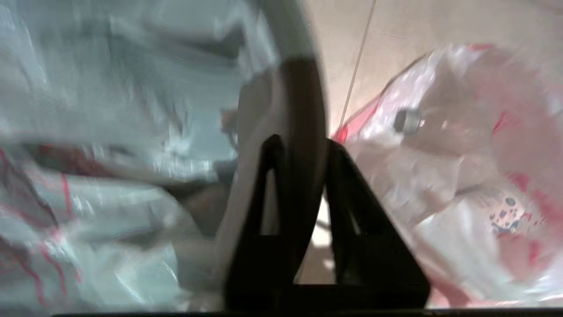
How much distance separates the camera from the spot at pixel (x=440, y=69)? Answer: Around 30.8 centimeters.
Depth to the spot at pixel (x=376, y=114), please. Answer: That's 32.3 centimeters.
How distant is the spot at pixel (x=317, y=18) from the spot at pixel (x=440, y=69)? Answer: ~15.4 centimeters
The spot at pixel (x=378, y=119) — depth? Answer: Roughly 32.0 centimeters.
